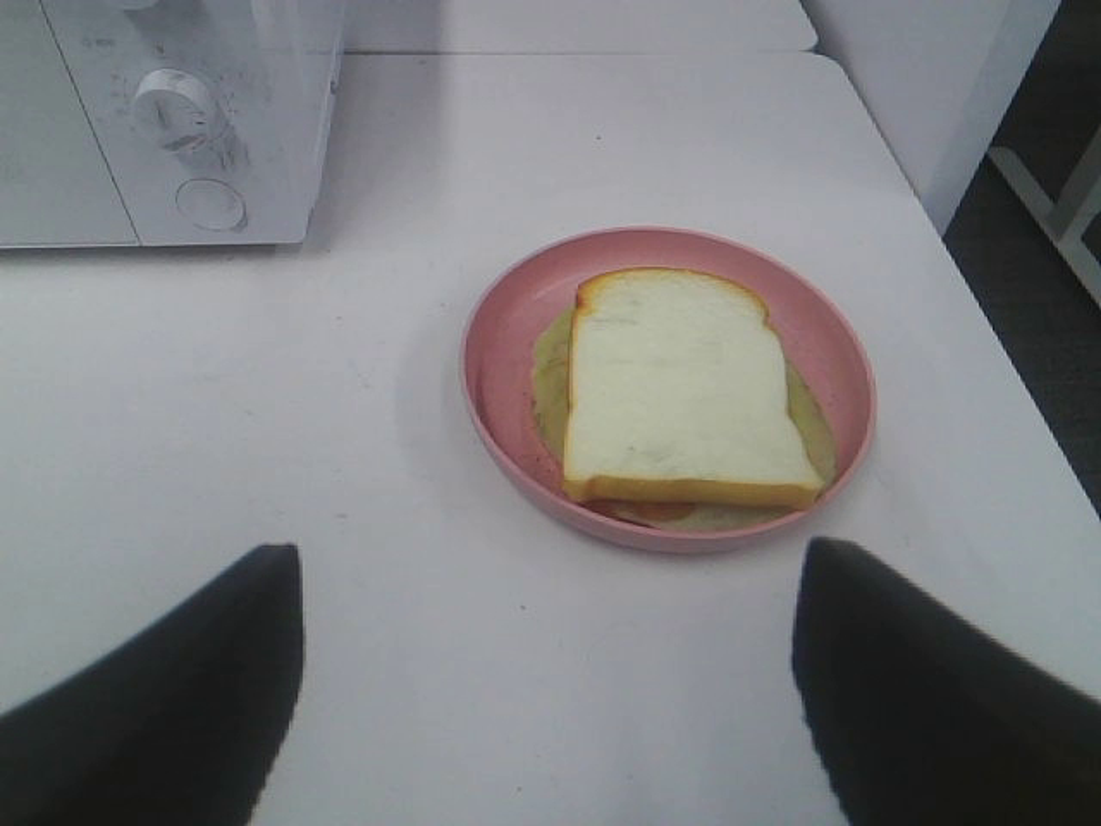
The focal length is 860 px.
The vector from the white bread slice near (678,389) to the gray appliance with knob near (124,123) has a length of 30.8 centimeters.
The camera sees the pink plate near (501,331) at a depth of 47.0 centimeters.
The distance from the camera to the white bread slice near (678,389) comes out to 39.8 centimeters.
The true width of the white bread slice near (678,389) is 10.1 centimeters.
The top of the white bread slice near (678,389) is 5.3 centimeters above the table.
